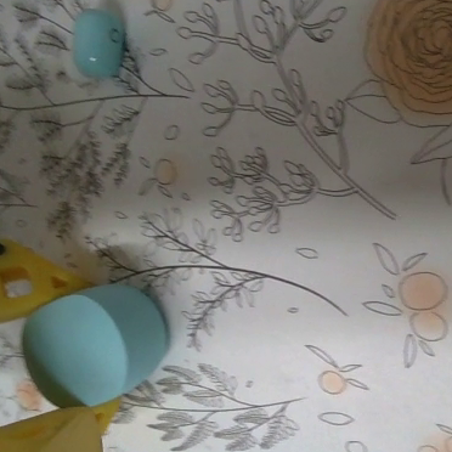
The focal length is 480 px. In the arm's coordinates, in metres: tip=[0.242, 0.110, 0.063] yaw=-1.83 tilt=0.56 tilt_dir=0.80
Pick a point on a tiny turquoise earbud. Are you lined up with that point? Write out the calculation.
Tiny turquoise earbud: at (99, 30)
Where the gripper would land: (377, 338)
Error right in the image ≈ -0.088 m
Error up in the image ≈ 0.095 m
Image right, in the arm's axes = (cos(yaw), sin(yaw)) = (cos(-1.83), sin(-1.83)) = (-0.256, -0.967)
Image up, in the arm's axes = (-sin(yaw), cos(yaw)) = (0.967, -0.256)
Move = error right · image right + error up · image up = -0.088 · (-0.256, -0.967) + 0.095 · (0.967, -0.256) = (0.114, 0.061) m
New position = tip + move = (0.242, 0.110) + (0.114, 0.061) = (0.356, 0.171) m
Distance to move = √(0.114² + 0.061²) = 0.129 m
Lined up (within 0.02 m)? 0.129 ≥ 0.02, so no
